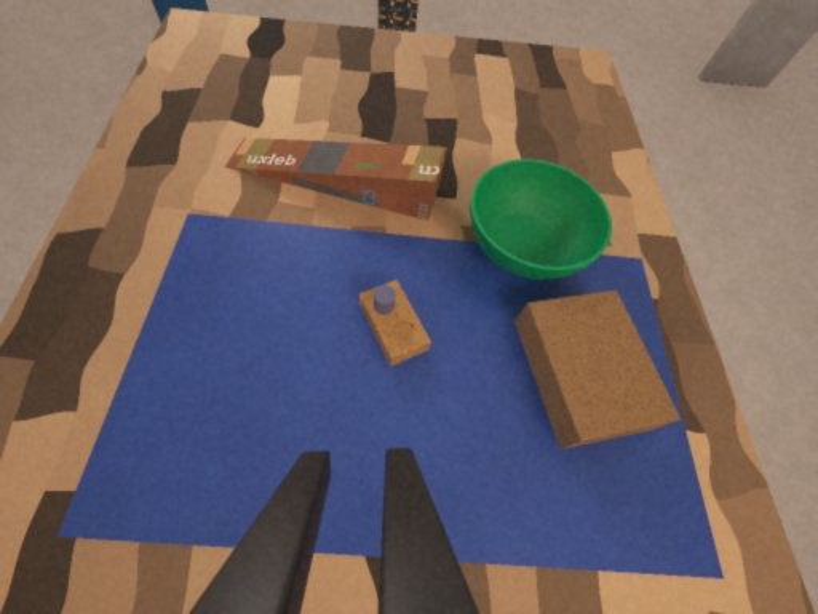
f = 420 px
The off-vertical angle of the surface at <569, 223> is 40°.
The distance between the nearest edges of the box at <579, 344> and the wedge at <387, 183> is 12.6 cm.
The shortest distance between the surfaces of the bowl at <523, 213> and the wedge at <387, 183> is 3.2 cm.
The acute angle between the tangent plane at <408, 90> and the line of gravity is 90°.
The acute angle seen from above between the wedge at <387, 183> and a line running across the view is 15°.
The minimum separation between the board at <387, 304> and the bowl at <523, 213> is 7.5 cm.
